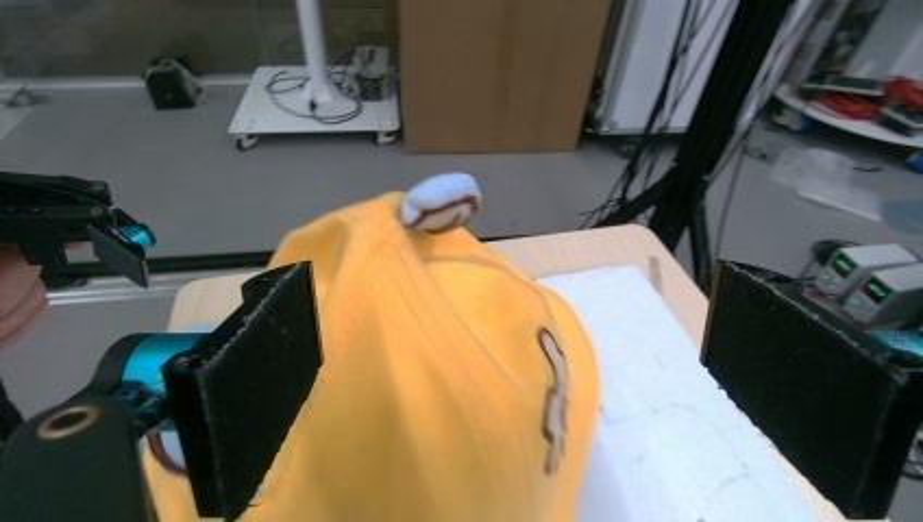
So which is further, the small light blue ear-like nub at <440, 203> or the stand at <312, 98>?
It would be the stand.
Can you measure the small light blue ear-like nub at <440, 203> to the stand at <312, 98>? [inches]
Roughly 81.9 inches.
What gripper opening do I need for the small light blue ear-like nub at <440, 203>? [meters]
0.031 meters
